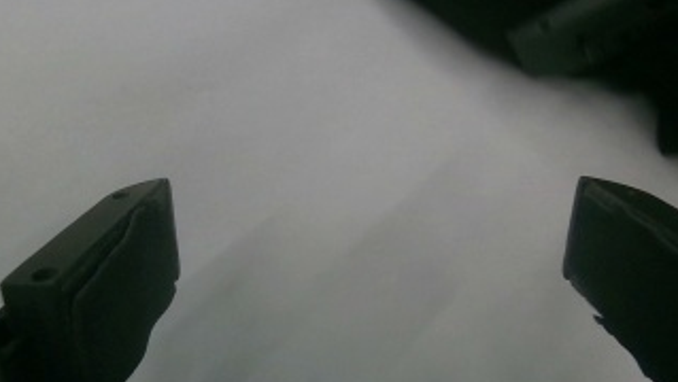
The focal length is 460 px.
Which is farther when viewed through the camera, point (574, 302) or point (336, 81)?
point (336, 81)

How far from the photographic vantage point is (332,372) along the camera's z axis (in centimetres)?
11.4

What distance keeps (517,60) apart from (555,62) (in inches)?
0.48

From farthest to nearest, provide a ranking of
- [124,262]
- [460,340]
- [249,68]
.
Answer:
1. [249,68]
2. [460,340]
3. [124,262]

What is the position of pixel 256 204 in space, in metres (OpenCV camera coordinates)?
(-0.024, 0.004, 0.131)

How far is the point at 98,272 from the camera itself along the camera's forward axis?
0.219 feet

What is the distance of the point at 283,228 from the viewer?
129 mm

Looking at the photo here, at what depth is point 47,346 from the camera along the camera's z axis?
0.199ft

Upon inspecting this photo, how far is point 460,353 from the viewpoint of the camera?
120mm

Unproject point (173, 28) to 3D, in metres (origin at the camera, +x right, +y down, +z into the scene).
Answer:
(-0.057, -0.056, 0.155)

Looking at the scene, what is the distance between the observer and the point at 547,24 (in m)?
0.148

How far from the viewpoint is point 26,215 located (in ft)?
0.401

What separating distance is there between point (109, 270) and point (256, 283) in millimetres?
55

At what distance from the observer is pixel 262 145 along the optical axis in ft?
0.456

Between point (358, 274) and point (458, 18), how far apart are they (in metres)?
0.102

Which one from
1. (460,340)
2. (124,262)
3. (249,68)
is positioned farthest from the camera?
(249,68)

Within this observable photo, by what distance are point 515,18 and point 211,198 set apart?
0.116m

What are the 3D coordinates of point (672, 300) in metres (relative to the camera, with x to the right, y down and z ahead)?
(0.049, 0.016, 0.070)

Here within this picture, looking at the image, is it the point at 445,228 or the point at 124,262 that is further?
the point at 445,228

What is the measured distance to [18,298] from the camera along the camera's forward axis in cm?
5.9

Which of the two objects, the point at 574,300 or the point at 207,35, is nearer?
the point at 574,300

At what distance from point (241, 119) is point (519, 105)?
0.092m
